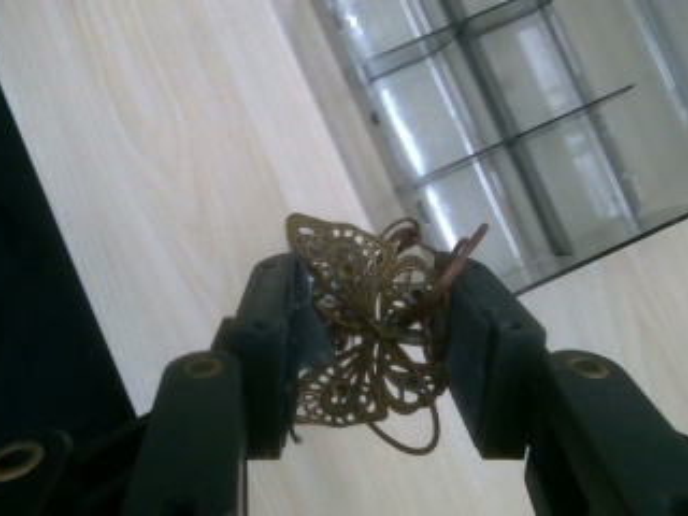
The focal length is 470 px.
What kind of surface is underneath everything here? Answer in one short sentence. It is a pale surface with a wood-grain look.
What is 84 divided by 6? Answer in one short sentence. 84 divided by 6 is 14.
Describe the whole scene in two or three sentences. A dark two-fingered gripper holds a bronze-coloured filigree butterfly piece with some wire-like loops. Behind it, a transparent divided box sits on a light wood-grain surface. A black area fills the left edge of the view.
I need the actual distance from point (x=151, y=308) to the brass filigree butterfly ornament at (x=362, y=323), not the on-screen one. I need it in cm. Looks like 16.0 cm.
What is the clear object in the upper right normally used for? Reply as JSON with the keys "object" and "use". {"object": "clear plastic box with dividers", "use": "storing and sorting small items"}
